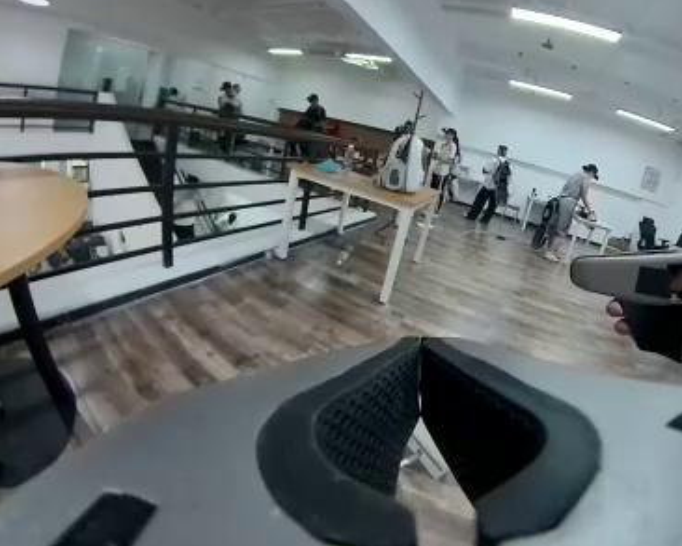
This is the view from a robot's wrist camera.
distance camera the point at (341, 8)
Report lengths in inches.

around 71.3 inches

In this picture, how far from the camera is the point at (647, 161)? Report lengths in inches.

around 144.1 inches

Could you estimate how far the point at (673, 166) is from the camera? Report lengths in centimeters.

around 332.0 centimeters

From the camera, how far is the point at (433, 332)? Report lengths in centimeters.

around 178.0 centimeters

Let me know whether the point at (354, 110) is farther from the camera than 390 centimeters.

yes

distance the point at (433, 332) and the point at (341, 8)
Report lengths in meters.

around 2.751 meters

